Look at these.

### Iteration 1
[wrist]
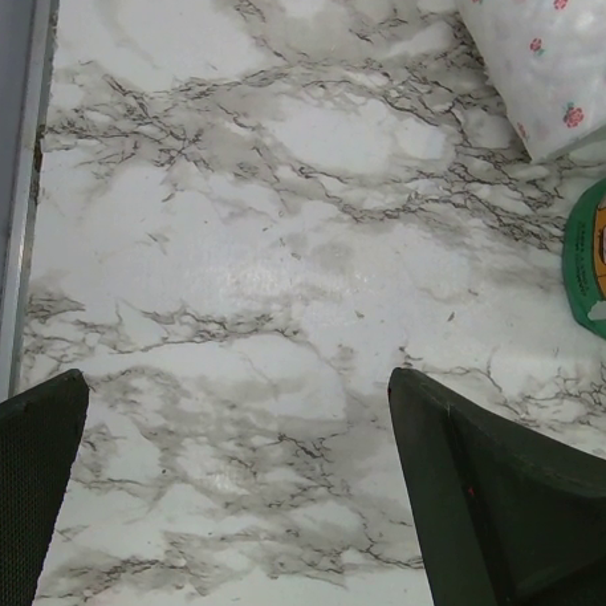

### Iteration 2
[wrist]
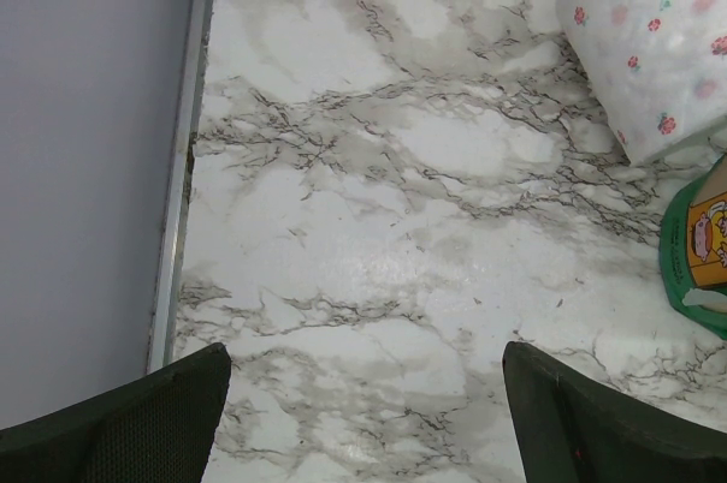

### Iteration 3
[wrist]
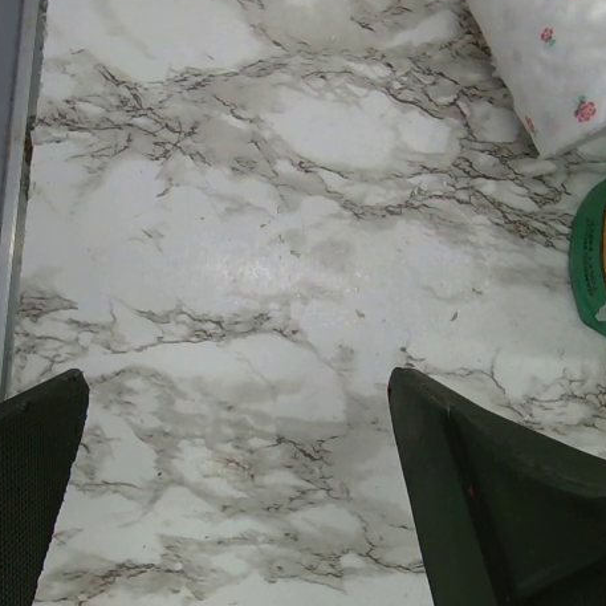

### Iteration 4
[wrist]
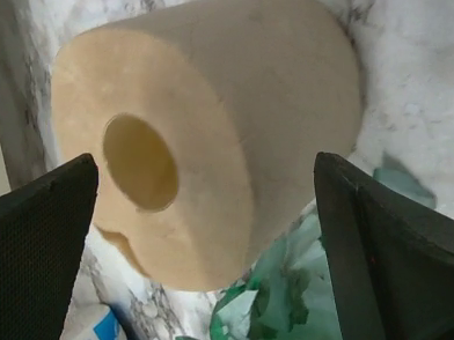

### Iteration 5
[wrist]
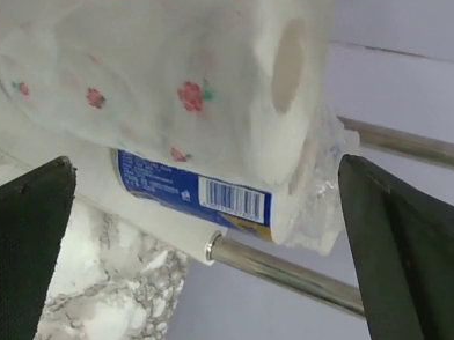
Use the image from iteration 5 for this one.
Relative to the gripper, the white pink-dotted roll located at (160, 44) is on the left.
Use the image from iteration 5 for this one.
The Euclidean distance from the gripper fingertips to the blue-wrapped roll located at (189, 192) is 11.5 cm.
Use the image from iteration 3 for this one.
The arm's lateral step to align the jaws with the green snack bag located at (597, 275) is 18.3 cm right.
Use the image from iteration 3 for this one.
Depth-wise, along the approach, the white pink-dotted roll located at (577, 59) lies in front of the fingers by 15.2 cm.
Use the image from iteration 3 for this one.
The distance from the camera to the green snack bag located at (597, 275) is 27.0 cm.
